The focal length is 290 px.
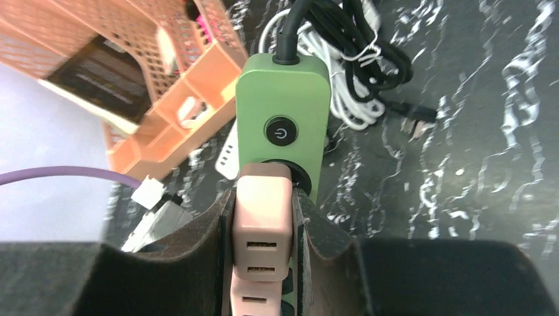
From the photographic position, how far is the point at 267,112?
13.9 centimetres

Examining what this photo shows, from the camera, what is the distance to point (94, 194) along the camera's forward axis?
0.711 m

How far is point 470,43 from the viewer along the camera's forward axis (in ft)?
1.103

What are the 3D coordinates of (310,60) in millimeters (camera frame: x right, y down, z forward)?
(15, -50, 141)

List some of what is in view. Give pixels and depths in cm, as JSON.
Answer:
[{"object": "green power strip", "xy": [283, 85], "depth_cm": 13.3}, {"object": "pink plug", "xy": [263, 193], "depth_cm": 12.9}, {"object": "round power button", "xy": [281, 131], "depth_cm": 14.3}]

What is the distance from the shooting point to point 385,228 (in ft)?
1.181

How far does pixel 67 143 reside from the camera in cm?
65.8

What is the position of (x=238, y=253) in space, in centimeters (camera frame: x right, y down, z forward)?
(-1.8, 3.9, 12.0)

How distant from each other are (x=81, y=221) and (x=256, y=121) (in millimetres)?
786

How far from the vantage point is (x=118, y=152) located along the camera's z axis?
1.730ft

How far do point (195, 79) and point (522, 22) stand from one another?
43.4cm

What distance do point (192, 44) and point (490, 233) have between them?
52.6 cm

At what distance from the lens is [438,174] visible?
13.29 inches

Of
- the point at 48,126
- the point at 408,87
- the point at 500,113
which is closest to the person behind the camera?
the point at 500,113

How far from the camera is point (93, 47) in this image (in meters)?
0.504

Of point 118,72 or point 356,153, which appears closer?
point 356,153

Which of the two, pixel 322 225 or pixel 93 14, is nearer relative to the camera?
pixel 322 225

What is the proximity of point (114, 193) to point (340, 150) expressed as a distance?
552 mm
